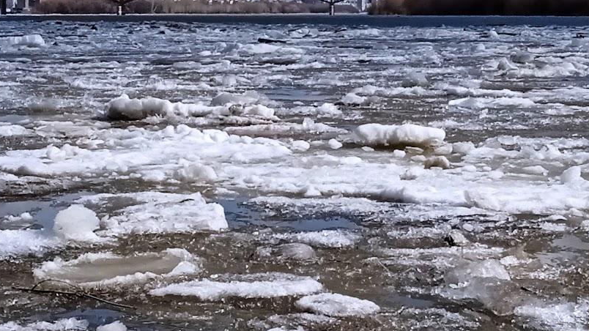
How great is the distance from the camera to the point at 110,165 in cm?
888

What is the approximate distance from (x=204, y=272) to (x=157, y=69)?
59.7 ft

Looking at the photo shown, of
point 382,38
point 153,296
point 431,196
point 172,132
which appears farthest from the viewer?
point 382,38

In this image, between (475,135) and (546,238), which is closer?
(546,238)

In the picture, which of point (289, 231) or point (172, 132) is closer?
point (289, 231)

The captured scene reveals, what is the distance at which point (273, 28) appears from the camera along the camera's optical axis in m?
64.9

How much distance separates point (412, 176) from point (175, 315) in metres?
3.67

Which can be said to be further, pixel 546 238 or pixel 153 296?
pixel 546 238

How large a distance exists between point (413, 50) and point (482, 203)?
26.4m

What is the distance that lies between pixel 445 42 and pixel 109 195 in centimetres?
3428

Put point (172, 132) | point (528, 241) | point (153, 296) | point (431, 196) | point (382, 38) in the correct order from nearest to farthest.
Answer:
point (153, 296) < point (528, 241) < point (431, 196) < point (172, 132) < point (382, 38)

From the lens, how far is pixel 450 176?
827 cm

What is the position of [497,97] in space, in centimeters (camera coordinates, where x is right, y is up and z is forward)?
(298, 101, 1573)

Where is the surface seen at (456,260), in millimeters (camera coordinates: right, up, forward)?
(848, -498, 5637)

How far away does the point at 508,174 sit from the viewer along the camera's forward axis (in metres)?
8.41

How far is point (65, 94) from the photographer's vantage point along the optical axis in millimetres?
16320

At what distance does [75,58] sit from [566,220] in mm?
22785

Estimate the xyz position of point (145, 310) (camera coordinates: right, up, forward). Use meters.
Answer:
(-0.68, -0.66, 4.89)

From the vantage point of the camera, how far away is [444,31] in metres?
59.1

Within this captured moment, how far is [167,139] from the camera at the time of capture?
34.1 feet

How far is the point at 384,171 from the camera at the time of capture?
8.49 metres

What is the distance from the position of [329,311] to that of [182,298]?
0.71 m

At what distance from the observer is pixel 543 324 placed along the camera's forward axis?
466cm
